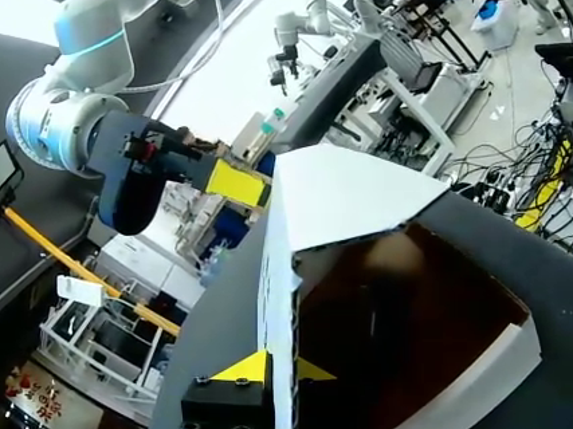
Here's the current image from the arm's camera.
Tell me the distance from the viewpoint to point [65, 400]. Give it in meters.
2.108 meters.
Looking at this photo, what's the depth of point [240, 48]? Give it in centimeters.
424.7 centimeters.
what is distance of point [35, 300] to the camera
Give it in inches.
114.3 inches.
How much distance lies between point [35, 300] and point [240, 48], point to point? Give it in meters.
5.275 meters.
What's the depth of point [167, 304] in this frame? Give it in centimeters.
372.5 centimeters.
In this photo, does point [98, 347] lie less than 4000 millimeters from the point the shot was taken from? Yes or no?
Yes.
